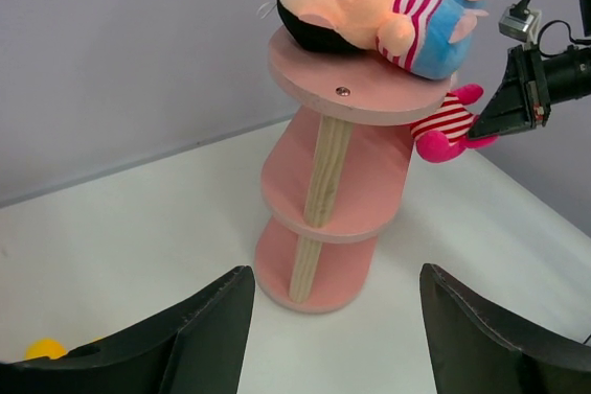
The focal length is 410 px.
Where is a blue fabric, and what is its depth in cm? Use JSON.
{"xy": [439, 58], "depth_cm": 35.2}
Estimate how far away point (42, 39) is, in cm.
54.5
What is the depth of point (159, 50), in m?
0.65
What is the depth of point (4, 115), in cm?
57.8
